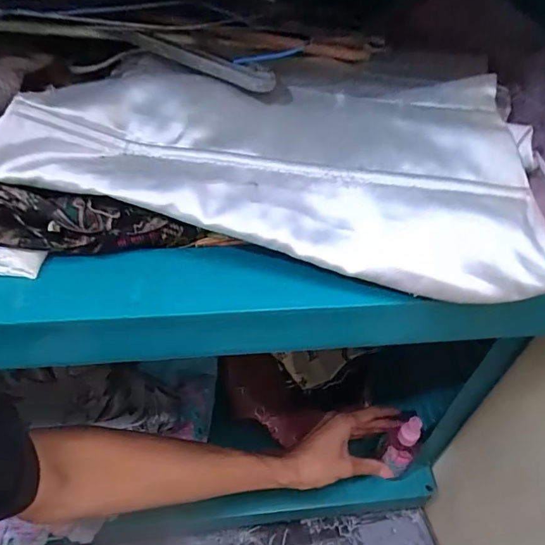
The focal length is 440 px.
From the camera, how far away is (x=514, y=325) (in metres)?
0.287

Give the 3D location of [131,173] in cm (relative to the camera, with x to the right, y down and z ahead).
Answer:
(-8.2, -5.8, 27.0)

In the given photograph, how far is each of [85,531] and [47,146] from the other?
0.472 metres

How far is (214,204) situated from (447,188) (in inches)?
5.44

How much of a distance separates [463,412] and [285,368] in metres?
0.253

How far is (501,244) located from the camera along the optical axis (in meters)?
0.254

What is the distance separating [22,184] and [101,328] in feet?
0.307

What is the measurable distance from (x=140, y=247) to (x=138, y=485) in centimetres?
23.5

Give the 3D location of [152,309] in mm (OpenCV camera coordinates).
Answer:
(-68, 22, 255)

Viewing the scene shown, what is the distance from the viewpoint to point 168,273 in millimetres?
281

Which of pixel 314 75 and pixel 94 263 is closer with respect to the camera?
pixel 94 263

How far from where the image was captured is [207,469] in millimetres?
439

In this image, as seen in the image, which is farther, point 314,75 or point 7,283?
point 314,75

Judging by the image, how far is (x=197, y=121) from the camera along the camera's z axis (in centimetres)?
28.5

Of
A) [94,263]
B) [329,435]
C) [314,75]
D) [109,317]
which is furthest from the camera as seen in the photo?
[329,435]

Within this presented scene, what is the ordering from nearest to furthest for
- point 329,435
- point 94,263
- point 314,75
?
point 94,263 → point 314,75 → point 329,435

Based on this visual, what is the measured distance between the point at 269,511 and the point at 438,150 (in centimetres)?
47.9

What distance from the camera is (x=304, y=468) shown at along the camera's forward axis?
496 millimetres

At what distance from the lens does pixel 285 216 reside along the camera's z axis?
260 millimetres

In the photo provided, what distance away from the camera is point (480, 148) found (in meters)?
0.270

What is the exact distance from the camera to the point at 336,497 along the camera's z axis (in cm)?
56.0

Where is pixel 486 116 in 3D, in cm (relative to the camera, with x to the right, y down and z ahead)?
(13.5, -9.7, 28.1)
